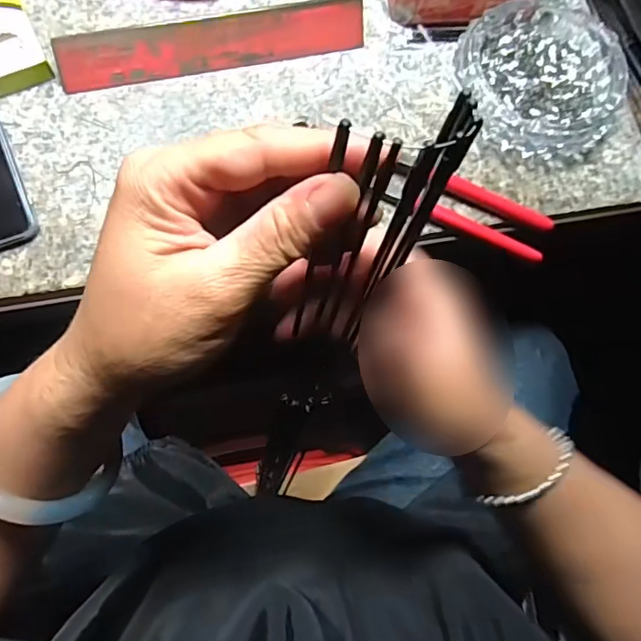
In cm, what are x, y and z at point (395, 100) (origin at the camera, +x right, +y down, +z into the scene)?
(5.5, -17.1, 41.6)

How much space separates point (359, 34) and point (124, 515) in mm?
444

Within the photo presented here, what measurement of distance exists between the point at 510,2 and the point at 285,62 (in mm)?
179

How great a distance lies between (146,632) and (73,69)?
369 mm

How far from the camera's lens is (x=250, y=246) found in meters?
0.159

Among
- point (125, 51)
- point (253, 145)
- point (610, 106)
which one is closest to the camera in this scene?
point (253, 145)

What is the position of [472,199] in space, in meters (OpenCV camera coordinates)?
(0.109, -0.089, 0.402)

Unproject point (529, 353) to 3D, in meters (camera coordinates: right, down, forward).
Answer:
(0.199, 0.032, 0.541)

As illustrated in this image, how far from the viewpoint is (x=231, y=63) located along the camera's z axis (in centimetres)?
39.8

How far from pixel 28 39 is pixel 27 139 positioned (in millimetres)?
71

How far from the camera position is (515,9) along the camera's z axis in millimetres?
428

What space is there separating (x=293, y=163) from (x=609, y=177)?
0.360 meters

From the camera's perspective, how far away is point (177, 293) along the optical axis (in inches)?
6.11

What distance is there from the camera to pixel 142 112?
0.378 m

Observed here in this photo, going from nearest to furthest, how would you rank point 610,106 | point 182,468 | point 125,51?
point 125,51, point 610,106, point 182,468

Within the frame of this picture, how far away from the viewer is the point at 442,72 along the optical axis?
16.91 inches

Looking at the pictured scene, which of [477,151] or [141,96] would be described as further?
[477,151]

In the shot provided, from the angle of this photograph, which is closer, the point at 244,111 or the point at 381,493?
the point at 244,111

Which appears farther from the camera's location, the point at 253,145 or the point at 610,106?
the point at 610,106

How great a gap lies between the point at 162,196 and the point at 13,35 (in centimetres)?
31.2

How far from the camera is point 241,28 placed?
1.268ft

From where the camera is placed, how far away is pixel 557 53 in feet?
1.438

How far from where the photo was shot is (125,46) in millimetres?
364
